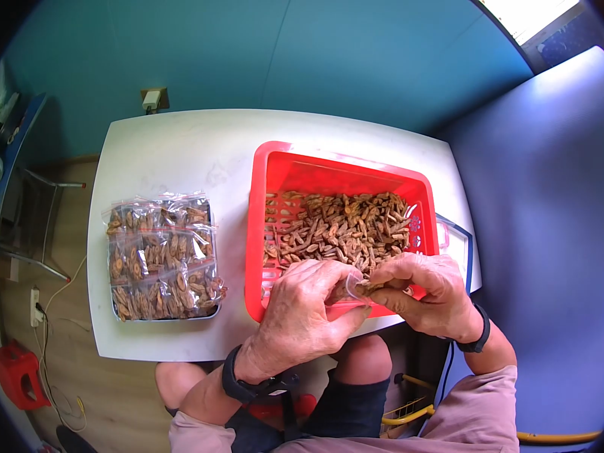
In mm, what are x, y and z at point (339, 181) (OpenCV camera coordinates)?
(58, -71, 359)

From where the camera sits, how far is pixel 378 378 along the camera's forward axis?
0.35 meters

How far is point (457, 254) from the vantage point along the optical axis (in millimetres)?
503

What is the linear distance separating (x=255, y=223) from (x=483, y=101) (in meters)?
0.73

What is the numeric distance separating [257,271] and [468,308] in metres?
0.23

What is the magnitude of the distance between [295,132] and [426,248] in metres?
0.34

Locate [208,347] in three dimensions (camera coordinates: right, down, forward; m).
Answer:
(-0.155, 0.197, 0.320)

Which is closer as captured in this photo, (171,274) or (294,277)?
(294,277)

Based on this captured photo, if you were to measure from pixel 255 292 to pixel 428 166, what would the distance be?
55.4cm

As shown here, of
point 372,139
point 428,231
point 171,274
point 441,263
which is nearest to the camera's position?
point 441,263

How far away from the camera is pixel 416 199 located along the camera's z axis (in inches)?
14.52

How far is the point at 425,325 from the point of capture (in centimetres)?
17.5

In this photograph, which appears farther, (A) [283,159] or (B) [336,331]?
(A) [283,159]

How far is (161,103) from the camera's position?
500 millimetres

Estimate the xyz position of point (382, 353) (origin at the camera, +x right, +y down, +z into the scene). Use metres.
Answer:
(0.153, 0.241, 0.375)

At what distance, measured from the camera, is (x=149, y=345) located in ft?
0.96

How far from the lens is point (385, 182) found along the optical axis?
1.195ft

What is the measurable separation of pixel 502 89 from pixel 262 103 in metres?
0.72

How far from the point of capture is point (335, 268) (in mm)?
212

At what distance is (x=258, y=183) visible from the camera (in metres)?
0.27

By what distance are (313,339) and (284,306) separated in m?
0.04

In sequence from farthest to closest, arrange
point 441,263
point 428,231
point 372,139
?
1. point 372,139
2. point 428,231
3. point 441,263
